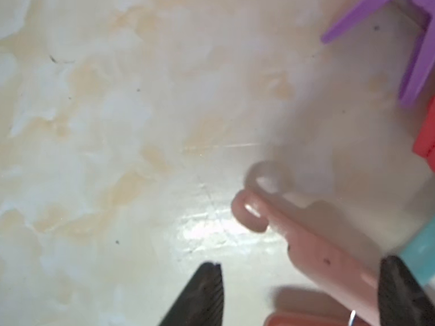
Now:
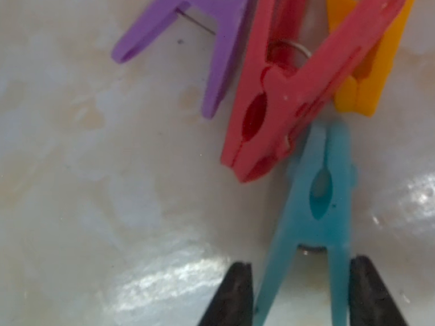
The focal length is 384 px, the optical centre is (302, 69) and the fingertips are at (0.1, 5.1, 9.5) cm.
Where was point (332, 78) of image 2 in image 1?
out of view
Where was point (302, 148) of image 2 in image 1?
out of view
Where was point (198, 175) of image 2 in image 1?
[375, 154]
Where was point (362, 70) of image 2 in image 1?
out of view
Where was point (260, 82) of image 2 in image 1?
out of view
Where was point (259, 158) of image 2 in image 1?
out of view
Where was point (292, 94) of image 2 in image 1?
out of view
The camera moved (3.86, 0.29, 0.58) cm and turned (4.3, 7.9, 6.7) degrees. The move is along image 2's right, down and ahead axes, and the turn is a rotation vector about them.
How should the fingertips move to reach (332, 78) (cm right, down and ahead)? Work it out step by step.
Same point in image 1: out of view, so can't triangulate
Depth ≈ 9.0 cm
Right of the camera = (x - centre x) × depth / focal length = (332 - 302) × 9.0 / 384 = 0.7 cm
Down from the camera = (y - centre y) × depth / focal length = (78 - 69) × 9.0 / 384 = 0.2 cm
From the fingertips = (right, down, depth) - fingertips = (0.7, 0.2, 9.0) - (0.1, 5.1, 9.5) = (0.6, -4.9, -0.5) cm
If I closed now, would that point be between the fingertips? no
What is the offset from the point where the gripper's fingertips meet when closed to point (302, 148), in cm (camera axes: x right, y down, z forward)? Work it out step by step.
Same point in image 1: out of view, so can't triangulate
Depth ≈ 10.1 cm
Right of the camera ≈ 0.0 cm
Down from the camera ≈ 1.9 cm
From the fingertips = (right, down, depth) - fingertips = (0.0, 1.9, 10.1) - (0.1, 5.1, 9.5) = (-0.1, -3.2, 0.6) cm
If I closed now, would that point be between the fingertips? no
